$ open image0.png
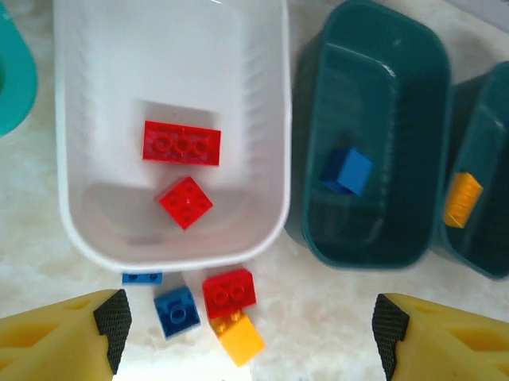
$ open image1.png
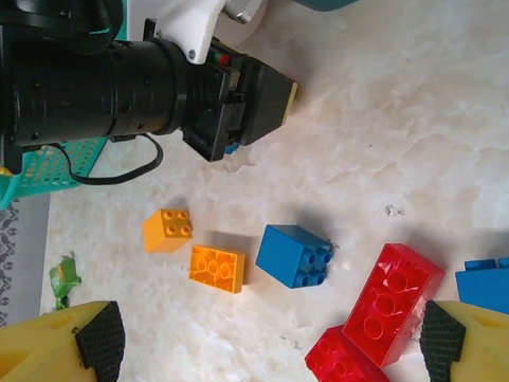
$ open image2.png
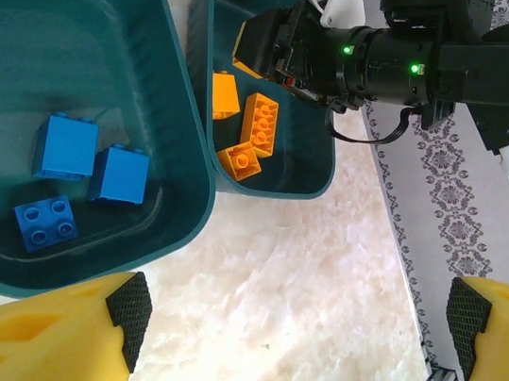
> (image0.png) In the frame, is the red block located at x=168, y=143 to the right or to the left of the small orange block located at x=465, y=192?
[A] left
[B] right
[A] left
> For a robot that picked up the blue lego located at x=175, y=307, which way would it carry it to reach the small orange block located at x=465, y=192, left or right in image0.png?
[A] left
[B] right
[B] right
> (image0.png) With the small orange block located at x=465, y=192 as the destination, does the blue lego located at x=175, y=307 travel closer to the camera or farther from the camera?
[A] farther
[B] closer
[A] farther
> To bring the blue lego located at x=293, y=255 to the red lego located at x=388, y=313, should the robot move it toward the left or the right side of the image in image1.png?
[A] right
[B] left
[A] right
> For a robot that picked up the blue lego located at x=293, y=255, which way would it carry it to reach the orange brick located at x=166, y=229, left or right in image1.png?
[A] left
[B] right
[A] left
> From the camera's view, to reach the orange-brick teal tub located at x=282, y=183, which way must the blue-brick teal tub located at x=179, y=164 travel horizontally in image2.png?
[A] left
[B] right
[B] right
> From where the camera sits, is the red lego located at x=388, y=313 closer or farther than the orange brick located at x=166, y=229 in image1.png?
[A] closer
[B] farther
[A] closer
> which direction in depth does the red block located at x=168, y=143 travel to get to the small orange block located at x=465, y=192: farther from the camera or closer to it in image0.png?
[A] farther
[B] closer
[A] farther
